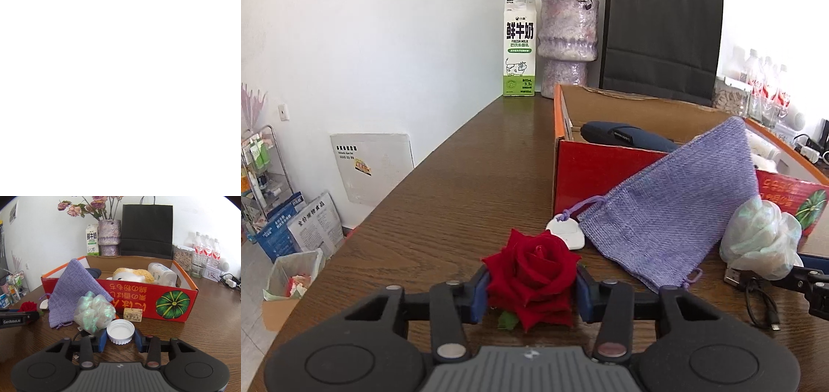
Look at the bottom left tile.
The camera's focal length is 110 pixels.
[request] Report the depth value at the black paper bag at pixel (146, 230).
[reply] 17.3 inches
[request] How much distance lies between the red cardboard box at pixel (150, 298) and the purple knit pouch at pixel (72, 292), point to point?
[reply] 5.5 inches
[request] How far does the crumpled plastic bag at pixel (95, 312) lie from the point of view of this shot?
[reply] 5.5 inches
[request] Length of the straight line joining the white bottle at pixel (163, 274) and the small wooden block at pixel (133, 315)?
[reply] 5.0 inches
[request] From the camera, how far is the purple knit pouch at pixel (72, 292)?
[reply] 7.6 inches
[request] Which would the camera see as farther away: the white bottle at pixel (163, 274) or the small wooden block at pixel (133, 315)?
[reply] The white bottle
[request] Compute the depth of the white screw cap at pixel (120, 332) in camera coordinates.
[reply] 5.2 inches
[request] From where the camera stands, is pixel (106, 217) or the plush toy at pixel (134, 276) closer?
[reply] The plush toy at pixel (134, 276)
